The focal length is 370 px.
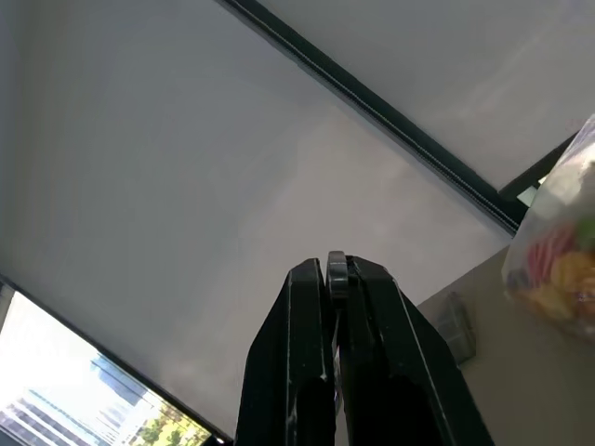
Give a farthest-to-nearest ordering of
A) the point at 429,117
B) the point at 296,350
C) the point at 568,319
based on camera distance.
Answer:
the point at 429,117, the point at 568,319, the point at 296,350

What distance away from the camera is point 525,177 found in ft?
2.287

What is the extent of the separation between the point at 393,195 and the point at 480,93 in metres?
0.269

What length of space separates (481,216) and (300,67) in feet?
1.608

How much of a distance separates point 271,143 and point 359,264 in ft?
2.515

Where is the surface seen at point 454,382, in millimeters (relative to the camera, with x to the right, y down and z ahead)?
(27, 27, 61)

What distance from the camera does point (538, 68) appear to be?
0.598 metres

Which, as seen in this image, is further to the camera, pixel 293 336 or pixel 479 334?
pixel 479 334

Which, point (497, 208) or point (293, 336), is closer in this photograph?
point (293, 336)

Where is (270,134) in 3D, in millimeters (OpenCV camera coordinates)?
(-50, -195, 819)

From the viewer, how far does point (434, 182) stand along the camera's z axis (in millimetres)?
789

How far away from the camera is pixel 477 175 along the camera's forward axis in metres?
0.743

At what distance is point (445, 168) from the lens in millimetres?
761

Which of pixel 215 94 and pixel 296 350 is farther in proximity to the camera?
pixel 215 94

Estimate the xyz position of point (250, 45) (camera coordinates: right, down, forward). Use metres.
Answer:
(-0.084, -0.354, 0.735)

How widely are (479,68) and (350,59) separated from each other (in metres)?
0.233

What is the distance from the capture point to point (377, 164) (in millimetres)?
809

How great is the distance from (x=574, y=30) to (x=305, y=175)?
52.4 cm

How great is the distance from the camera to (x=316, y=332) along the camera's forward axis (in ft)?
0.224

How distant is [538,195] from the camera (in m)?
0.400

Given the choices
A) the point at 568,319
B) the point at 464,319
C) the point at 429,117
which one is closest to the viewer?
the point at 568,319

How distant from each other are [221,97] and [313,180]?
10.76 inches

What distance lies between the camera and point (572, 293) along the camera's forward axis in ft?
1.086
